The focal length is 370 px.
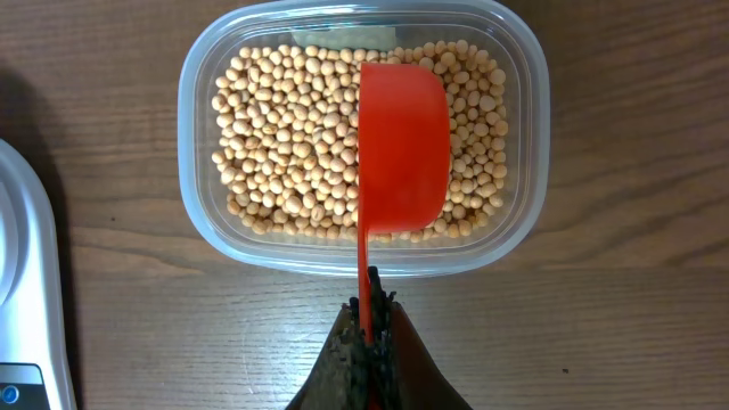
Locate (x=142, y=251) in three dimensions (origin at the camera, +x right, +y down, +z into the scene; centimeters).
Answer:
(-14.9, 3.3, 25.1)

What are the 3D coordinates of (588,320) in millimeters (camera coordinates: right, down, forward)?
(136, 70, 219)

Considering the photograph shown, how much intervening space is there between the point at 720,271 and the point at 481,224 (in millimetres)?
158

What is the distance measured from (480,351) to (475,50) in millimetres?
174

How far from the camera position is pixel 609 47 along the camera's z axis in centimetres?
20.9

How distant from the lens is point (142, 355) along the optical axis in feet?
0.84

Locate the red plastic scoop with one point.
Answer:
(401, 148)

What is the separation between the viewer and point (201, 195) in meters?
0.17

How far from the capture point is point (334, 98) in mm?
178

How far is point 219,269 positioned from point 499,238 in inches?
7.05

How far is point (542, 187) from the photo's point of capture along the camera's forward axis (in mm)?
155

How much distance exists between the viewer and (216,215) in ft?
0.57

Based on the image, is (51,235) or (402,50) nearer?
(402,50)

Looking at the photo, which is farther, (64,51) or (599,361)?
(64,51)

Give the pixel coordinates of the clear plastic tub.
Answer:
(530, 148)

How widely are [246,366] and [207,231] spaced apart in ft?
0.41

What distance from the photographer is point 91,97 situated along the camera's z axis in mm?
249

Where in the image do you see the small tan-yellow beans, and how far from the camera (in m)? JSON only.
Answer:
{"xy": [285, 136], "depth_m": 0.178}

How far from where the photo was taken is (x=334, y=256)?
16.7 cm

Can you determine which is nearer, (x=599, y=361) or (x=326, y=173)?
(x=326, y=173)
